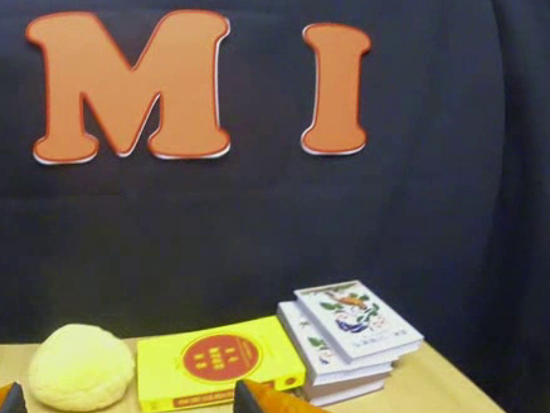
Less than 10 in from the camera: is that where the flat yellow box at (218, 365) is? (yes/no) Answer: No.
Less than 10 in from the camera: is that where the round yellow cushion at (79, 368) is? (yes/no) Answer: No.
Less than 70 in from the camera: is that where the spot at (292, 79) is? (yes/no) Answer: Yes.
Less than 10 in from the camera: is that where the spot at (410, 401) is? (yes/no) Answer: No.
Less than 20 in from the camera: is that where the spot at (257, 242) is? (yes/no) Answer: No.
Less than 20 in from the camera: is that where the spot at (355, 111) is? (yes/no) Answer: No.
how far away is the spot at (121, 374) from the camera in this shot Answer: ~20.8 in.
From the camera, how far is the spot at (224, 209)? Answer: ~31.5 in.
